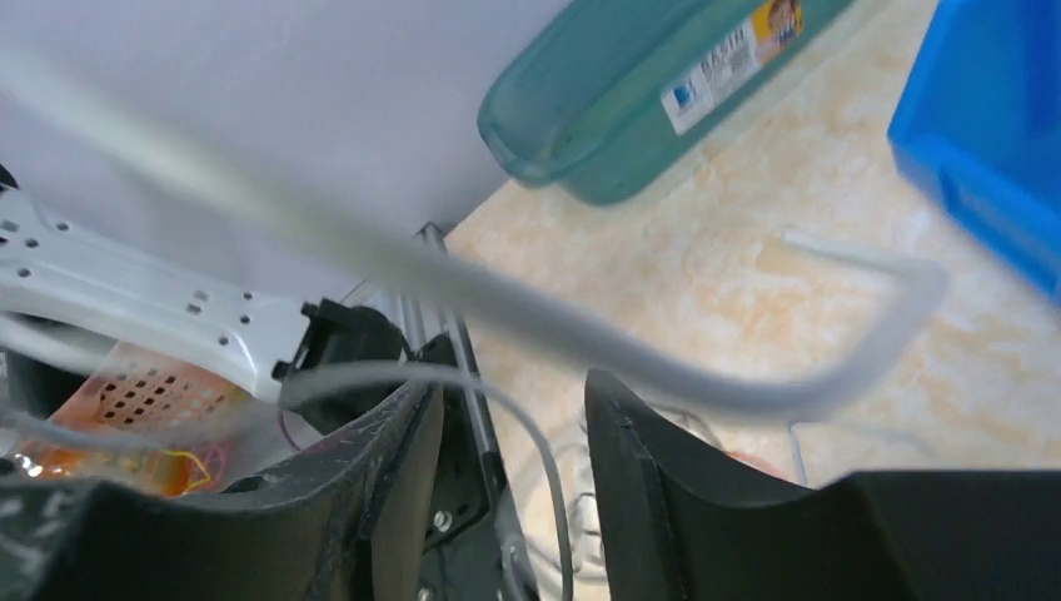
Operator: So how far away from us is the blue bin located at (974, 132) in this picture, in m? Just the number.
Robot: 0.278
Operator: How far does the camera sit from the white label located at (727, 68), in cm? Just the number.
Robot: 41.0
